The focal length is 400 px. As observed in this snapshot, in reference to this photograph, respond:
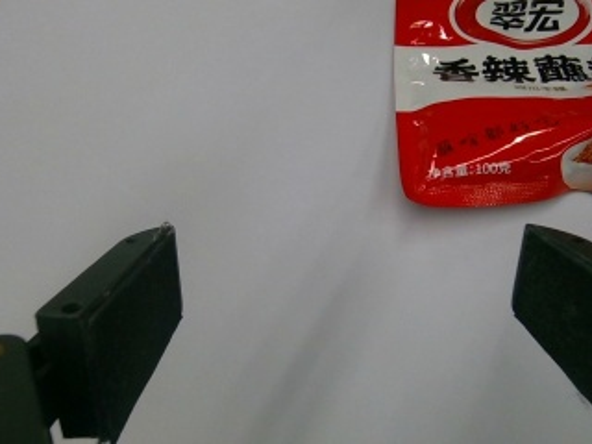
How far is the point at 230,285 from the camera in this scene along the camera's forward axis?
0.640ft

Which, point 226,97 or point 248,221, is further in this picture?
point 226,97

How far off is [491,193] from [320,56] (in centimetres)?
13.9

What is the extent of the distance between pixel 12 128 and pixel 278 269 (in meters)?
0.206

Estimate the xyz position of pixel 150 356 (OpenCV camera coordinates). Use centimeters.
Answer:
(-2.9, 2.7, 8.2)

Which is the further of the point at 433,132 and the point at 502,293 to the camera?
the point at 433,132

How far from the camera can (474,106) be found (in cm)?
20.4

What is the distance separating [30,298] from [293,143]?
6.27 inches

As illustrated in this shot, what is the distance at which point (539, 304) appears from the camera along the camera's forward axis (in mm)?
87

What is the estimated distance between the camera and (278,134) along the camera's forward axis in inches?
9.18

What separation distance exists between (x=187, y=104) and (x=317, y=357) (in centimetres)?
17.2

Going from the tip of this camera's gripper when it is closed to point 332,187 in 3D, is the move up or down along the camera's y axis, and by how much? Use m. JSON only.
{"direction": "up", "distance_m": 0.026}

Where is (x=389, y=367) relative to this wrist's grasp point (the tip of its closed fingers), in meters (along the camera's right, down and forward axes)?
(0.028, 0.054, 0.056)

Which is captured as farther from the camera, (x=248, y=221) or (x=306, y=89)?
(x=306, y=89)

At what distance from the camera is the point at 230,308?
0.624ft

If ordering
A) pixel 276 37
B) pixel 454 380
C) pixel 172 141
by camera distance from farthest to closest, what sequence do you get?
pixel 276 37, pixel 172 141, pixel 454 380

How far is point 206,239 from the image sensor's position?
20.8 centimetres

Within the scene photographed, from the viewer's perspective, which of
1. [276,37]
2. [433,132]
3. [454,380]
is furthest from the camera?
[276,37]

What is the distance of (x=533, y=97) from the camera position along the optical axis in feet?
0.665

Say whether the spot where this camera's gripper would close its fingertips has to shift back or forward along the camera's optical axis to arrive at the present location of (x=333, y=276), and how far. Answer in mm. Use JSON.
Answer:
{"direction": "forward", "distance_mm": 77}

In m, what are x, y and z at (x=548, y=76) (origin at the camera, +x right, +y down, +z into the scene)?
(0.140, -0.081, 0.219)

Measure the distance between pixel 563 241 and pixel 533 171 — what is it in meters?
0.116

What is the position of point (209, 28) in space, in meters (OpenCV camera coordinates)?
(-0.060, -0.136, 0.283)

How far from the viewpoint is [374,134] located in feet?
0.736

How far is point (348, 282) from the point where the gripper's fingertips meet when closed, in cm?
7.9

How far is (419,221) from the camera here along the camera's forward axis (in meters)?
0.198

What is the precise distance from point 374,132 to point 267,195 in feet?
0.230
